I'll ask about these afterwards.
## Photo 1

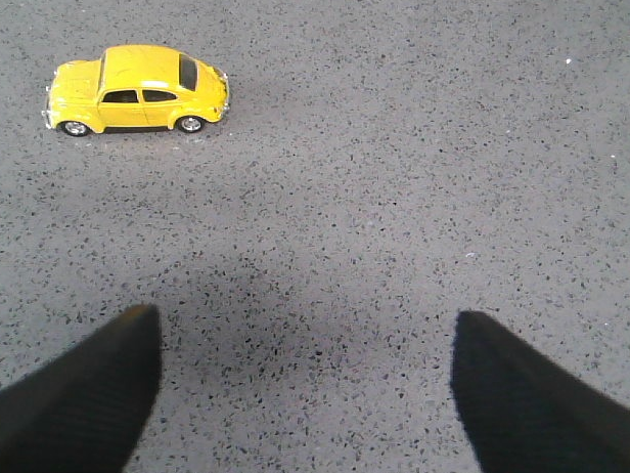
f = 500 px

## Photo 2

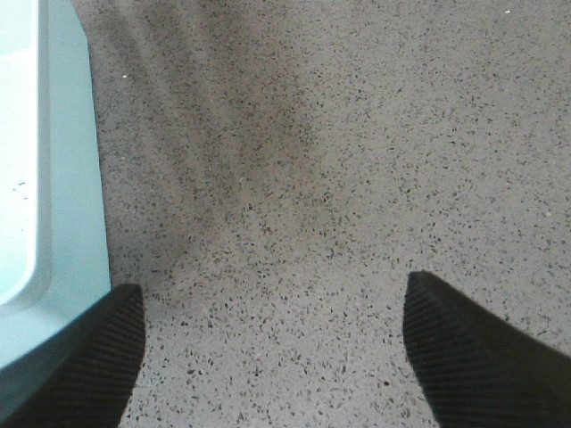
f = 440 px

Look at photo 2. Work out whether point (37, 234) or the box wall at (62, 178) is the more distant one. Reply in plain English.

Checking point (37, 234) against the box wall at (62, 178), the farther from the camera turns out to be the box wall at (62, 178).

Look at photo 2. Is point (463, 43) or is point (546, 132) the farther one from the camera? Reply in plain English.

As for point (463, 43) and point (546, 132), the farther away is point (463, 43).

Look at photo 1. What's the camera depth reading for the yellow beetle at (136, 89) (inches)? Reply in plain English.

The yellow beetle at (136, 89) has a depth from the camera of 11.4 inches.

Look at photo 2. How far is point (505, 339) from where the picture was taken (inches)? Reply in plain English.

The camera is separated from point (505, 339) by 3.1 inches.

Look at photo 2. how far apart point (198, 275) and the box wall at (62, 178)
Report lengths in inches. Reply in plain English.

distance from point (198, 275) to the box wall at (62, 178) is roughly 3.8 inches

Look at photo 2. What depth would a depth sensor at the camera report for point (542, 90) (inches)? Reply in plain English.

Point (542, 90) has a depth from the camera of 13.1 inches.

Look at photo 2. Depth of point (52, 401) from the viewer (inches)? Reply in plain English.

The scene depth at point (52, 401) is 2.7 inches.

